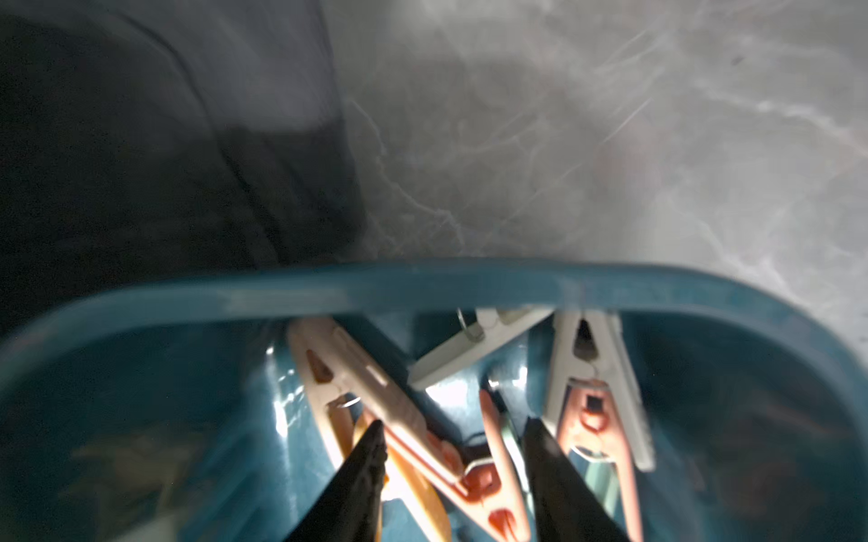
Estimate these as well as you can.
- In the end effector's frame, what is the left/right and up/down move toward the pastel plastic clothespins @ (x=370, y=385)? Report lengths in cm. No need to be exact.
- 3 cm left and 1 cm up, then it's aligned.
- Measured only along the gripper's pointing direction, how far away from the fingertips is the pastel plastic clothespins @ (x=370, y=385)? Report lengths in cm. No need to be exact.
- About 1 cm.
